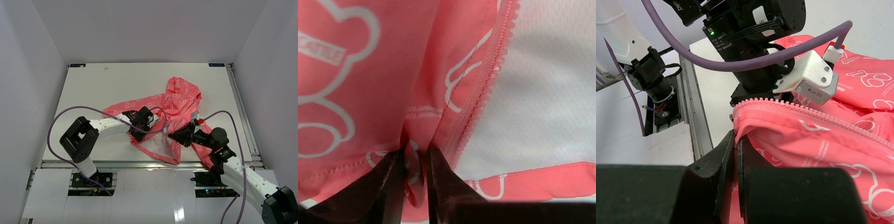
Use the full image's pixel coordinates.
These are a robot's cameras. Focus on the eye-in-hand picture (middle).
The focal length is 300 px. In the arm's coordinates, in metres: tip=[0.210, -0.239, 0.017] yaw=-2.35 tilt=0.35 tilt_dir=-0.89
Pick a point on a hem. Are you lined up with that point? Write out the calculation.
Hem: at (328, 175)
Going straight down, the gripper lands at: (415, 153)
Error right in the image ≈ -0.045 m
Error up in the image ≈ -0.013 m
Image right, in the arm's axes = (cos(yaw), sin(yaw)) = (cos(-2.35), sin(-2.35)) = (-0.703, -0.711)
Image up, in the arm's axes = (-sin(yaw), cos(yaw)) = (0.711, -0.703)
Move = error right * image right + error up * image up = -0.045 * (-0.703, -0.711) + (-0.013) * (0.711, -0.703) = (0.022, 0.041) m
Target = tip + move = (0.210, -0.239) + (0.022, 0.041) = (0.232, -0.198) m
Distance to move = sqrt(0.022^2 + 0.041^2) = 0.047 m
Lined up (within 0.02 m)? 0.047 >= 0.02, so no
